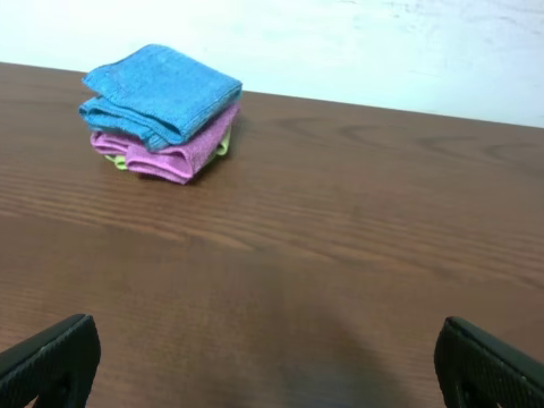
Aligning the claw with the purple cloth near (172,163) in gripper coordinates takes 9.1 cm left and 5.2 cm down.
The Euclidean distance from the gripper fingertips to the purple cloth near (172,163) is 29.4 cm.
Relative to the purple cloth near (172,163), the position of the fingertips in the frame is lower.
